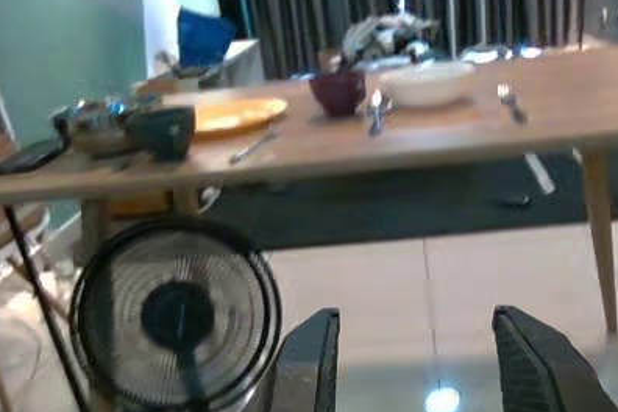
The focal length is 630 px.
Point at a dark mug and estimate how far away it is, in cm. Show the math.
Location: (167, 128)
Opposite edges: (127, 134), (192, 134)
Size in the image = 192 - 127 = 65 px
Actual size ≈ 8.7 cm
Distance from the camera = focal length · actual size / size in the image = 630 · 8.7 / 65 = 84.3 cm
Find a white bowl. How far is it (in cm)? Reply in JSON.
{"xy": [429, 81], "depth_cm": 90.1}
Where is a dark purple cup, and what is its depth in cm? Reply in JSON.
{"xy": [337, 91], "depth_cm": 92.5}
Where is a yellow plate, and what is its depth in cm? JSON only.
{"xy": [227, 116], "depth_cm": 99.1}
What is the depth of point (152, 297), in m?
0.976
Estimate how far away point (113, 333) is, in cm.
96.8
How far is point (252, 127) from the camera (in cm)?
93.9
